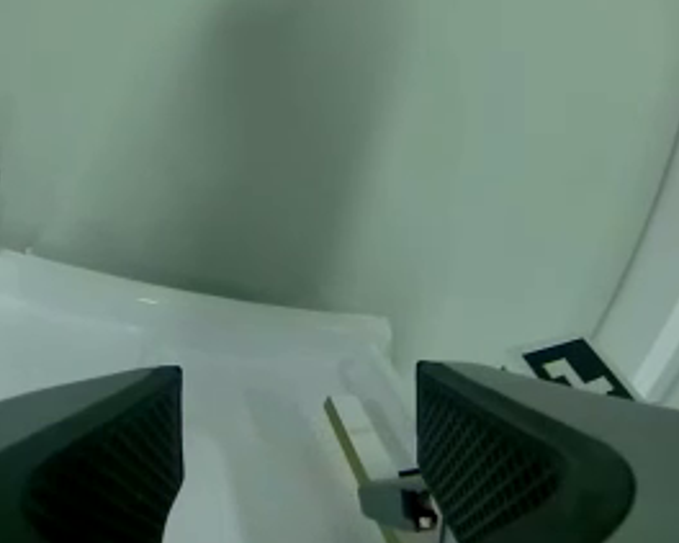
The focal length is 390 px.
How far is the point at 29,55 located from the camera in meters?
0.32

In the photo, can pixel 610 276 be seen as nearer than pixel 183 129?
No

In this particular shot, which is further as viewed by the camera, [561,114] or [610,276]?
[610,276]

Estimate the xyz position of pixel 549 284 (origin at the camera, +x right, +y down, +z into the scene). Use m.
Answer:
(0.450, 0.041, 0.804)

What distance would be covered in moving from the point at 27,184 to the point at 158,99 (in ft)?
0.67

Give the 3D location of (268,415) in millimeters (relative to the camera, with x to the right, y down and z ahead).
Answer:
(-68, 144, 383)

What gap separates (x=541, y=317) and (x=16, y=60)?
104.1cm

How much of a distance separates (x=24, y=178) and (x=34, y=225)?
6.2 centimetres

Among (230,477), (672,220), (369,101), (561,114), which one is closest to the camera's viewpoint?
(230,477)

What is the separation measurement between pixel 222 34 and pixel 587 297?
0.97m

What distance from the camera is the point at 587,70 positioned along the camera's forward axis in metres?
0.58

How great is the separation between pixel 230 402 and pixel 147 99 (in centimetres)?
35.0

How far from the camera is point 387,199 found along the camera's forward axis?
56.6cm

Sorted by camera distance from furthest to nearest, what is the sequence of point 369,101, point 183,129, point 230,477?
point 369,101 → point 183,129 → point 230,477

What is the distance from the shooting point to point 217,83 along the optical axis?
0.41 meters

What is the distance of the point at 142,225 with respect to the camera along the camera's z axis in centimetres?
46.7

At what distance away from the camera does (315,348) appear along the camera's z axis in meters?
0.46

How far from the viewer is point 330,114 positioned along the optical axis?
47.7cm

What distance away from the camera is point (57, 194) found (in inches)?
16.21

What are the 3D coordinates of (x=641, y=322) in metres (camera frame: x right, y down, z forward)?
(0.745, 0.160, 0.863)

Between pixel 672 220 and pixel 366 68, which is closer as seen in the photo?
pixel 366 68

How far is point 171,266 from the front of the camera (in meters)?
0.51

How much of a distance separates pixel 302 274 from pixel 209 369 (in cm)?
22.4
